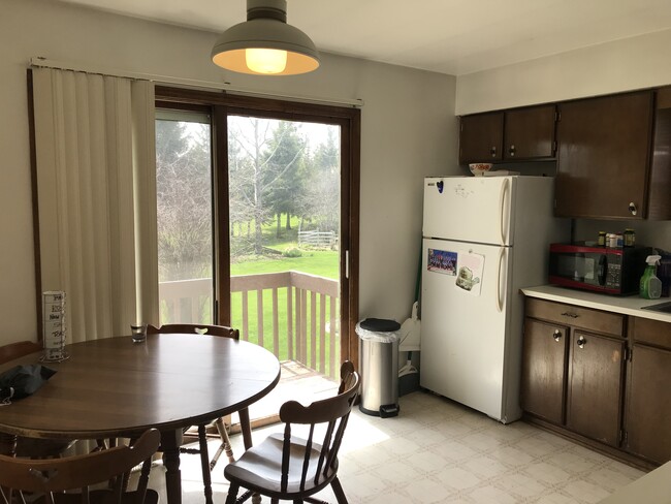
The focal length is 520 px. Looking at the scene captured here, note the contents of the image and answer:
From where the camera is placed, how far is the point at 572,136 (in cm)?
346

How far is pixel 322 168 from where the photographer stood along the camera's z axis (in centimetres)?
367

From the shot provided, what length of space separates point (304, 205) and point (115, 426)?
7.23 feet

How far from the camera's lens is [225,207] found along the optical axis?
3188 millimetres

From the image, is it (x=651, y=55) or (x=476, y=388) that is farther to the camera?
(x=476, y=388)

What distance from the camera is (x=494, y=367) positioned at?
351 cm

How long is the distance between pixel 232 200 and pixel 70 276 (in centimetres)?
104

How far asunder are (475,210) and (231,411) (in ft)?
7.74

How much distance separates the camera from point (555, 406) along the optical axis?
335cm

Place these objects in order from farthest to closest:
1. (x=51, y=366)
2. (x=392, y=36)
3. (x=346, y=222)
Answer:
(x=346, y=222) → (x=392, y=36) → (x=51, y=366)

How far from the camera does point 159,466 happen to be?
297 cm

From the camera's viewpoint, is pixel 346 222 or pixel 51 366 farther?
pixel 346 222

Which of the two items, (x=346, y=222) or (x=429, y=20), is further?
(x=346, y=222)

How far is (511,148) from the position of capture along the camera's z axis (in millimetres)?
3852

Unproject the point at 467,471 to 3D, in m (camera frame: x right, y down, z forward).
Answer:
(0.74, 1.24, 2.95)

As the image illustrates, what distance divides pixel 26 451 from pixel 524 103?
3.56m

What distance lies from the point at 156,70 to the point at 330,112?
3.86 feet

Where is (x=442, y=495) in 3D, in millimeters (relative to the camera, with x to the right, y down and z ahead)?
(556, 1264, 2719)

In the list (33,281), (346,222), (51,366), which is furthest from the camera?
(346,222)

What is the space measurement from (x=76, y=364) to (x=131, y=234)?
820mm

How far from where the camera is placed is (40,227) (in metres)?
2.59

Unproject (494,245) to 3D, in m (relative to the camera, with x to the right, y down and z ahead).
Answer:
(1.06, -0.04, 3.46)

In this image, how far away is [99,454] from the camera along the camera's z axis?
148 cm
